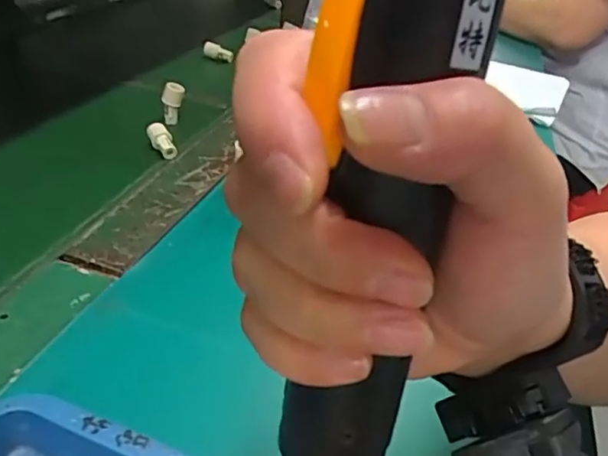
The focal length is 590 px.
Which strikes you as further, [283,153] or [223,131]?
[223,131]

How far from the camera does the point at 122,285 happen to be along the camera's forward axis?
0.377m

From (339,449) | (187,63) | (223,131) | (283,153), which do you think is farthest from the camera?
(187,63)

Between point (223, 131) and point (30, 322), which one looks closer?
point (30, 322)

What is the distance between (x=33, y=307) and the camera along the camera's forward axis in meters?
0.355

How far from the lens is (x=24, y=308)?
0.353 m

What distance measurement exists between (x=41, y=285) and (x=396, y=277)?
0.312 m

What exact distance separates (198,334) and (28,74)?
66.6 cm

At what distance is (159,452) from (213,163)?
31.8 centimetres

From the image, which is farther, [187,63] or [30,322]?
[187,63]

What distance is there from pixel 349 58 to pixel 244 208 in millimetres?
45

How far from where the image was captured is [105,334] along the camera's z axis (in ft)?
1.133

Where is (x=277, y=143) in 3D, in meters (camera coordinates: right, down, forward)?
(-0.005, -0.017, 0.118)

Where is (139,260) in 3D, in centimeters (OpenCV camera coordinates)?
(-11.3, 2.2, 40.1)

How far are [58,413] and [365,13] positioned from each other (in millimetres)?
235

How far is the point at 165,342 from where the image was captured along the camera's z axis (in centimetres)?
35.4

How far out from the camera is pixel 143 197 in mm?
471

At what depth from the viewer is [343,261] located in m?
0.129

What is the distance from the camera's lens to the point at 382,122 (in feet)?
0.359

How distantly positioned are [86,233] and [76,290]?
0.063 m

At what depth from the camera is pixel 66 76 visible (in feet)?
2.844

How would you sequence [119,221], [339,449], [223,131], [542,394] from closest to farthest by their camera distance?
[339,449] → [542,394] → [119,221] → [223,131]

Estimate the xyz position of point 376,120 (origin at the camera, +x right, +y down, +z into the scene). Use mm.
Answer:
(14, -20, 110)
